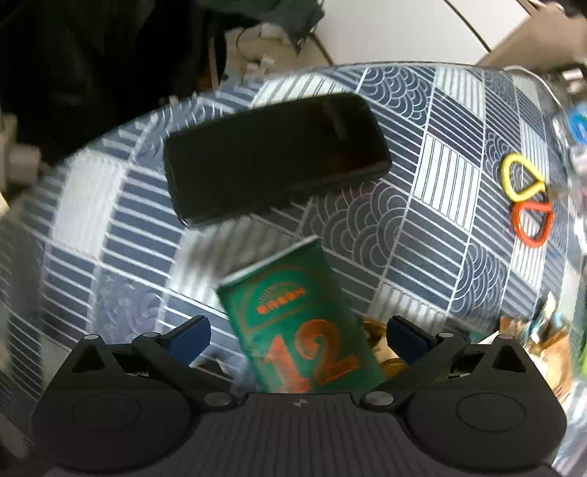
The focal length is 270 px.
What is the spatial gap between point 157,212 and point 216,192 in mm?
46

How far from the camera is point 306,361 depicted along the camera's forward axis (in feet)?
0.498

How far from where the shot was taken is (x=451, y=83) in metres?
0.224

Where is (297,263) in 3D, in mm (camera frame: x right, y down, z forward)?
(-1, 7, 165)

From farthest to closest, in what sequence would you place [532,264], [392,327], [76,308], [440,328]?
[532,264] → [440,328] → [76,308] → [392,327]

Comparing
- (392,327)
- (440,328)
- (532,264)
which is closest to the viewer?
(392,327)

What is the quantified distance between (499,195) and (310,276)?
0.220 meters

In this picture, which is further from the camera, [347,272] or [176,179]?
[347,272]

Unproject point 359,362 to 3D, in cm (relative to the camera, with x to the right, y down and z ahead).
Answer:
(3.6, 6.6, 15.3)

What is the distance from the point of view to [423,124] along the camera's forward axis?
0.211 m

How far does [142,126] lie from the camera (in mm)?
171

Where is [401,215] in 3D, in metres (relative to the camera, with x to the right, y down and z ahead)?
(0.078, -0.028, 0.201)

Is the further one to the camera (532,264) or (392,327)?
(532,264)

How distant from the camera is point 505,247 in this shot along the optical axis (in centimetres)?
22.1

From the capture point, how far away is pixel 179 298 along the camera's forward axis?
17.1 cm

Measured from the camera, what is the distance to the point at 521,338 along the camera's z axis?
0.682ft

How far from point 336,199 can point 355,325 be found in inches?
3.51

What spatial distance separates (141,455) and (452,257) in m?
0.238

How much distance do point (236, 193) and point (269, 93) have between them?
0.088 meters

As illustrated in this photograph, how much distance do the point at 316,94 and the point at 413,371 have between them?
19.4cm

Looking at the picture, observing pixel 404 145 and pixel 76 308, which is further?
pixel 404 145

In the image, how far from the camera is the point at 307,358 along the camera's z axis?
5.98 inches

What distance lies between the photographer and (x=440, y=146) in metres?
0.213
